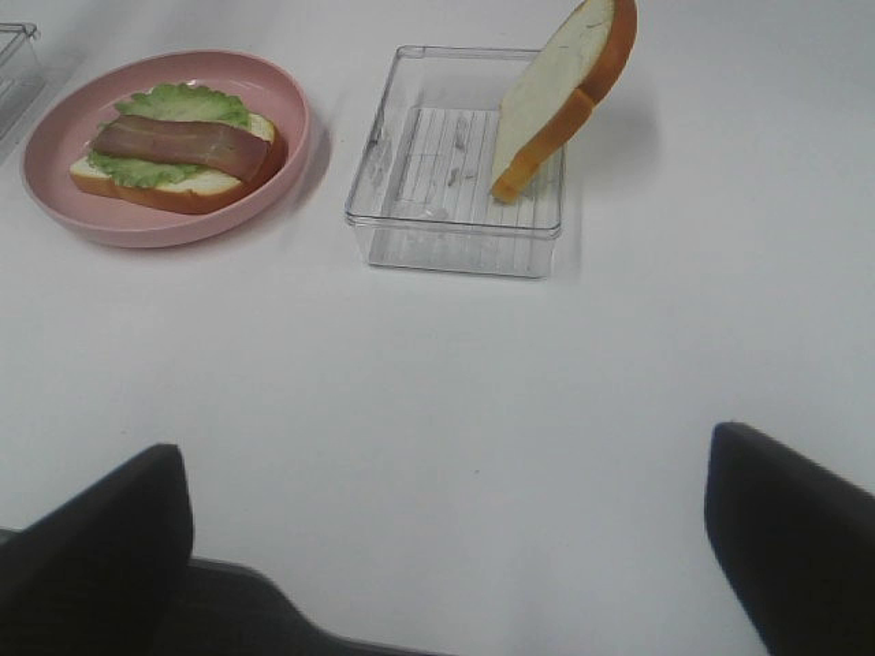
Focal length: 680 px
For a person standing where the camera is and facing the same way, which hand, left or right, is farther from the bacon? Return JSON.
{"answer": "right"}
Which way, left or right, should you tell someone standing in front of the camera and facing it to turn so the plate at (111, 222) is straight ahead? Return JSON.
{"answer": "right"}
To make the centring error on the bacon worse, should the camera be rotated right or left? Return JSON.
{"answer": "right"}
